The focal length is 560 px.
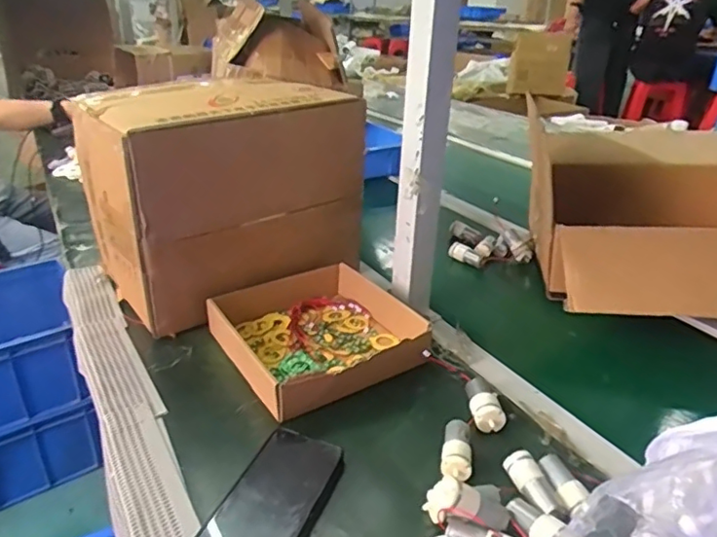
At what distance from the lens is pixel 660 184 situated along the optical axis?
1018mm

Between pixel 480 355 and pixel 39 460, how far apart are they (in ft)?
3.82

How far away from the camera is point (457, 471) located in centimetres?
52.7

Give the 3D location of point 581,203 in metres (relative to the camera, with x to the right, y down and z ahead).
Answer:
(0.394, -0.116, 1.038)

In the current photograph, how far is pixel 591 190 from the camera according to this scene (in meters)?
1.03

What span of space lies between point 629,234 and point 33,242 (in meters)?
1.50

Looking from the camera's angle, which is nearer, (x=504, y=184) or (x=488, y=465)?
(x=488, y=465)

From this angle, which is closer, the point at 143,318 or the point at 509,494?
the point at 509,494

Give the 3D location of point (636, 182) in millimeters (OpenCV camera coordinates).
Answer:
(482, -150, 1024)

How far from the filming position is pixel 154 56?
5.809 feet

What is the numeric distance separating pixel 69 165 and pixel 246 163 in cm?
86.6

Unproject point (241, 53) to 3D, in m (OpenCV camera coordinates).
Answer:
(-0.288, -0.527, 1.360)

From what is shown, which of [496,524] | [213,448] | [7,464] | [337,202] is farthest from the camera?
[7,464]

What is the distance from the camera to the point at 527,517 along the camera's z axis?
0.47 metres

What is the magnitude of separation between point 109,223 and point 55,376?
0.74m

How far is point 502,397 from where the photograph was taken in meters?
0.63

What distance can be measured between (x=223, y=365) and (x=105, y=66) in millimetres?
1839

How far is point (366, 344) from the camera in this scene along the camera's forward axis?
28.21 inches

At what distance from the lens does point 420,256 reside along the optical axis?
2.461 feet

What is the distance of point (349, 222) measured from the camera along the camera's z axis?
84.2cm

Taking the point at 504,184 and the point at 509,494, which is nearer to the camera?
the point at 509,494

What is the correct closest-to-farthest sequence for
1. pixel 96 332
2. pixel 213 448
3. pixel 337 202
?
pixel 213 448
pixel 96 332
pixel 337 202

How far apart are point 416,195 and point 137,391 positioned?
40.7 centimetres
